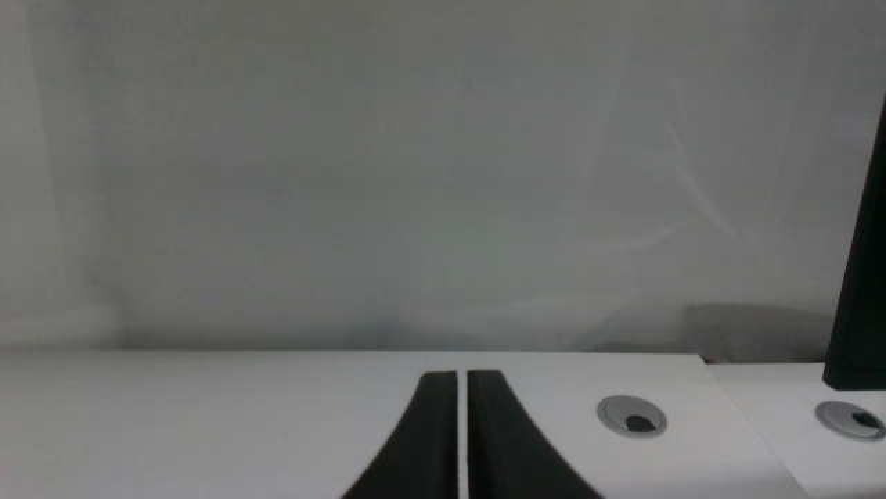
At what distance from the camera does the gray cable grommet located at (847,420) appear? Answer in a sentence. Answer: By my estimate, the gray cable grommet located at (847,420) is 55.3 centimetres from the camera.
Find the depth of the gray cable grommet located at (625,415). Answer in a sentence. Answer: In this image, the depth of the gray cable grommet located at (625,415) is roughly 53.0 centimetres.
